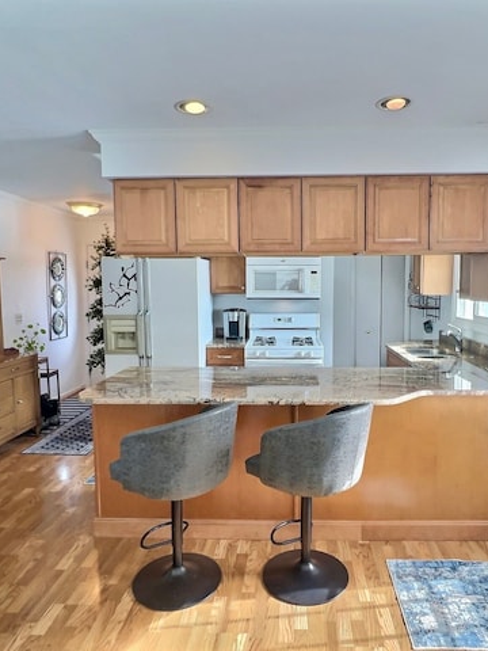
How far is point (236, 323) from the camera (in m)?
5.078
